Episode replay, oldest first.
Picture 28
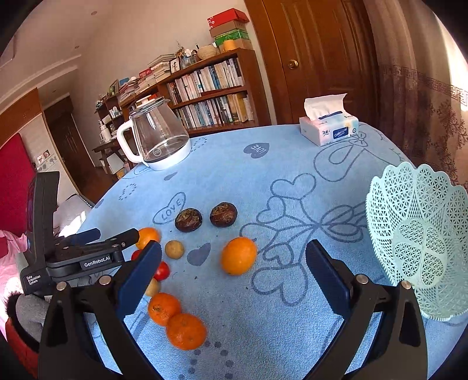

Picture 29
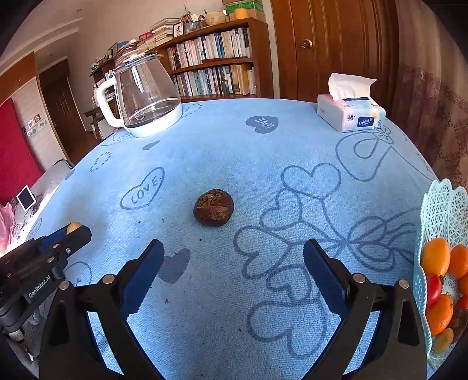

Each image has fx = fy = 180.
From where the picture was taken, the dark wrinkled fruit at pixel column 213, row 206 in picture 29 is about 6.6 inches away.
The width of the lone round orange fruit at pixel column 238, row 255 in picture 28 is 1.5 inches.
